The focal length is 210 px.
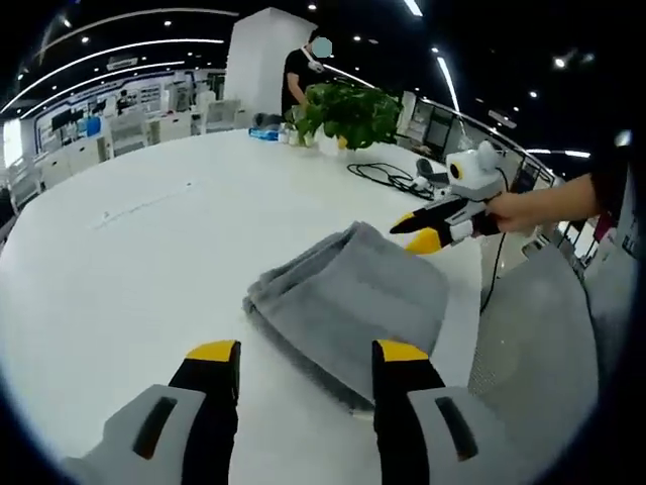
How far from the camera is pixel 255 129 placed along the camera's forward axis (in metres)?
0.84

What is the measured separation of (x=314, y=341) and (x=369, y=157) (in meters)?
0.89

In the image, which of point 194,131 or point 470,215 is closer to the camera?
point 470,215

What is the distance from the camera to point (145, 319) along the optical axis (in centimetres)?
16.0

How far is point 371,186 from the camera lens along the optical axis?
22.32 inches

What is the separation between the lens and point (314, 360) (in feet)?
0.49

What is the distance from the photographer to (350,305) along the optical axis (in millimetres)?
193

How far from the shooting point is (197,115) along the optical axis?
199.4cm

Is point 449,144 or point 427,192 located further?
point 449,144

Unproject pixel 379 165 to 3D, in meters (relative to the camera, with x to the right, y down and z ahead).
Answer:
(0.251, -0.317, 0.778)

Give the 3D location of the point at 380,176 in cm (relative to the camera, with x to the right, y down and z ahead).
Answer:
(21.5, -22.9, 66.3)

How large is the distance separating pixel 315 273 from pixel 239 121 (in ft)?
9.60

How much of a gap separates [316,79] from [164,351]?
5.865 ft

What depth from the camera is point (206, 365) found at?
75mm

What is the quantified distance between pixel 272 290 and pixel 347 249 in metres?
0.11

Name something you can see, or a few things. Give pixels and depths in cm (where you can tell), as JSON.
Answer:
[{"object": "grey towel", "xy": [348, 293], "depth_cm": 20.5}, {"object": "person", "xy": [303, 71], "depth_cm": 121.5}, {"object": "grey chair", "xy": [530, 333]}, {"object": "white table", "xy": [141, 263], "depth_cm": 21.2}, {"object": "potted plant", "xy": [343, 106], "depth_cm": 58.0}]

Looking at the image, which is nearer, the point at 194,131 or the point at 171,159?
the point at 171,159

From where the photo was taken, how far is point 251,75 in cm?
230.0
